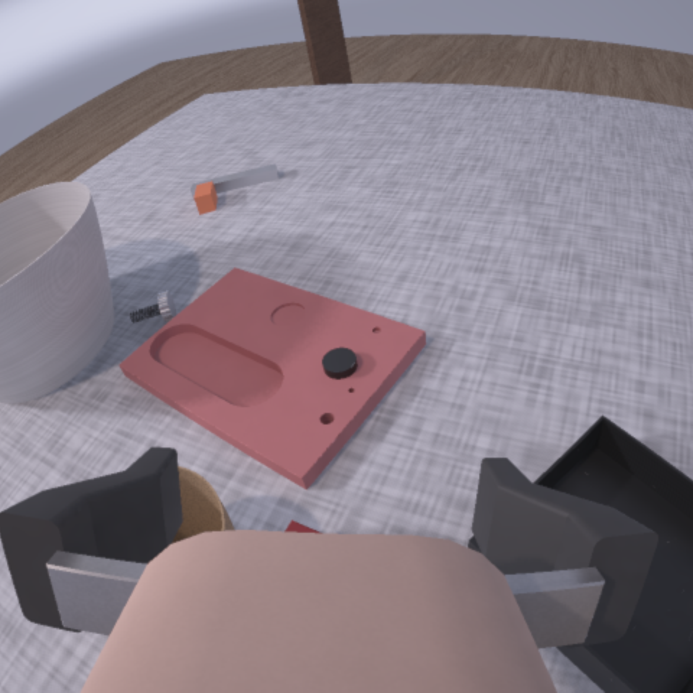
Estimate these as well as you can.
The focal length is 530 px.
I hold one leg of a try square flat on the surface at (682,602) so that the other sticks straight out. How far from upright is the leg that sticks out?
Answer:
0°
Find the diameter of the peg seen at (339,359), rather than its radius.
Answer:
25 mm
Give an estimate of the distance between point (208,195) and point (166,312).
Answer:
223 mm
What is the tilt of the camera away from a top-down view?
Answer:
47°
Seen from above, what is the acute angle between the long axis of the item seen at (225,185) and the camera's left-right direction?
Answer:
7°
